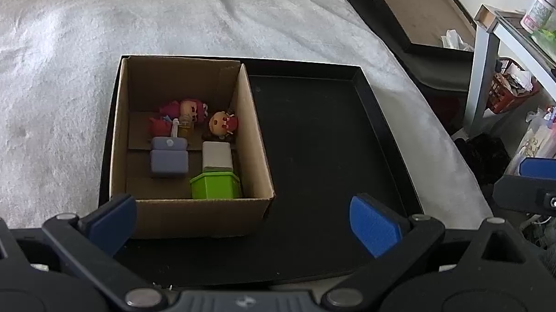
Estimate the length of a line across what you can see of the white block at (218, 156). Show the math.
True size ≈ 3.4 cm
Edge pixels: (202, 156), (231, 156)
Apparent size = 231 - 202 = 29 px
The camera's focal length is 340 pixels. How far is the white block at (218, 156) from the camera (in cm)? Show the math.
Distance from the camera = focal length · true size / apparent size = 340 · 3.4 / 29 = 39.9 cm
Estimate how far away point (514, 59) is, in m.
0.70
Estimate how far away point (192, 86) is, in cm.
41.5
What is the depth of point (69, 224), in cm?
8.5
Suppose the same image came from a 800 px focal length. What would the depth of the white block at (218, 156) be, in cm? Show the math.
Distance from the camera = focal length · true size / apparent size = 800 · 3.4 / 29 = 93.8 cm
